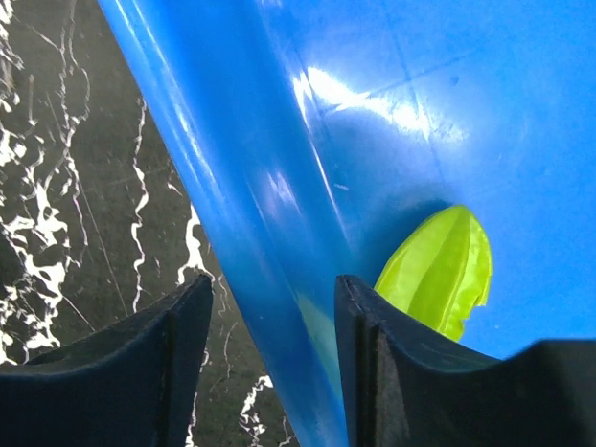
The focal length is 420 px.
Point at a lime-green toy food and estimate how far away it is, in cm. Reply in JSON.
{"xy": [436, 275], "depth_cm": 20.6}
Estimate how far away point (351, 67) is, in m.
0.228
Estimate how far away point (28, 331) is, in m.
0.284
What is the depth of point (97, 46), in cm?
23.7
